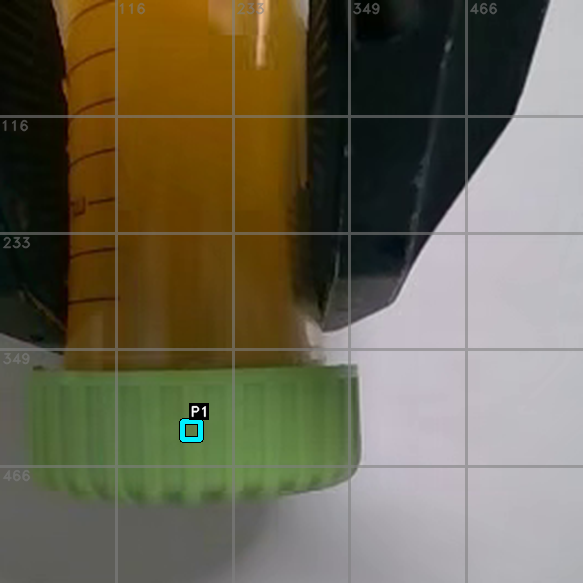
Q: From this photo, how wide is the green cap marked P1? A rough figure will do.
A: 12 mm
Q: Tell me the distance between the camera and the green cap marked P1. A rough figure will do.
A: 78 mm
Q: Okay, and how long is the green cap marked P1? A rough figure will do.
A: 33 mm
